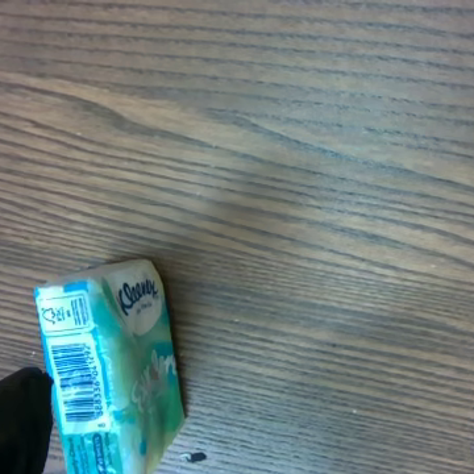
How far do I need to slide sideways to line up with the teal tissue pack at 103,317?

5.3 cm left, approximately.

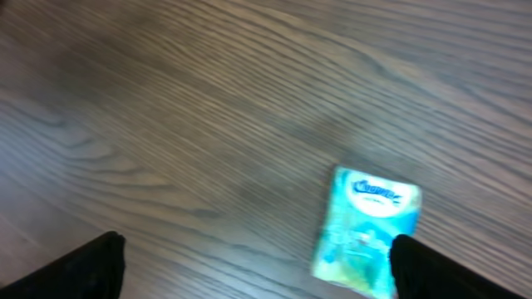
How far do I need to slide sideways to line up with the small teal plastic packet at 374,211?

6.8 cm right, approximately.

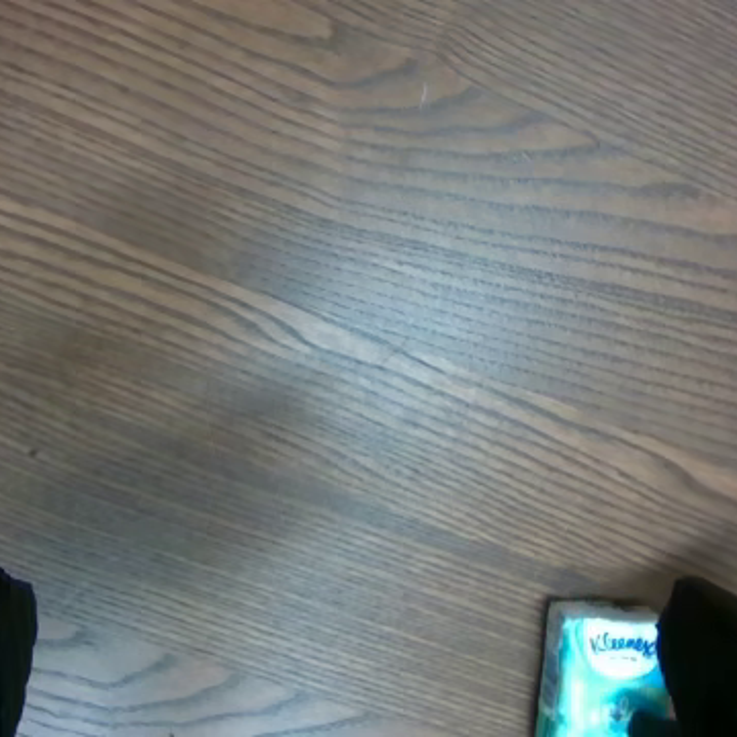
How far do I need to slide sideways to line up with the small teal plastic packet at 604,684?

11.6 cm right, approximately.

